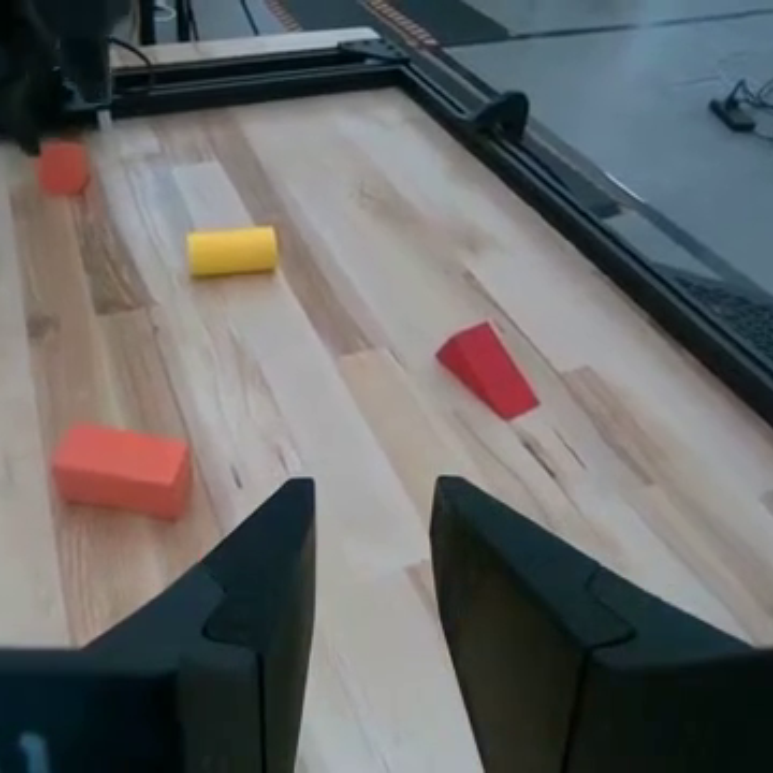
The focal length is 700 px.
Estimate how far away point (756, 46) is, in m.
3.554
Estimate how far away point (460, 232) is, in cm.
54.5
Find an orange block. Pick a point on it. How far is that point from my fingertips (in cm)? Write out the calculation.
Where the fingertips would meet: pixel (376, 510), depth ≈ 10.9 cm
Orange block: pixel (121, 471), depth ≈ 33.1 cm
Forward = object depth − fingertip depth = 33.1 − 10.9 = 22.2 cm
Right of the fingertips ≈ -10.0 cm
Down from the fingertips ≈ 1.9 cm
Total distance = √(forward² + right² + down²) = √(22.2² + (-10.0)² + 1.9²) = 24.4 cm
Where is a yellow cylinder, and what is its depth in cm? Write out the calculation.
Location: (237, 250)
Edge pixels: (190, 255), (277, 247)
Apparent span = √((277 − 190)² + (255 − 247)²) = 87 px
True span ≈ 6.0 cm
Depth = focal length × true span ÷ apparent span = 700 × 6.0 ÷ 87 = 48.3 cm
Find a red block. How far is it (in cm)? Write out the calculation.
Location: (475, 355)
Edge pixels: (458, 333), (513, 417)
Apparent span = √((513 − 458)² + (417 − 333)²) = 100 px
True span ≈ 6.0 cm
Depth = focal length × true span ÷ apparent span = 700 × 6.0 ÷ 100 = 42.0 cm
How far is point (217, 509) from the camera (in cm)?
35.3
